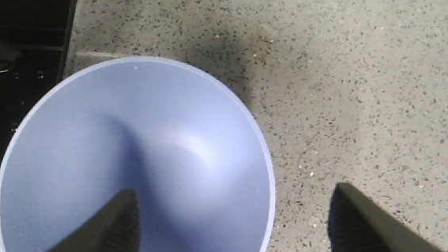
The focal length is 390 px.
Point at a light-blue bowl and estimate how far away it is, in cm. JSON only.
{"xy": [149, 125], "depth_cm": 25.5}
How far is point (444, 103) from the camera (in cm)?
27.5
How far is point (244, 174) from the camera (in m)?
0.246
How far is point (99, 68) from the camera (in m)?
0.218
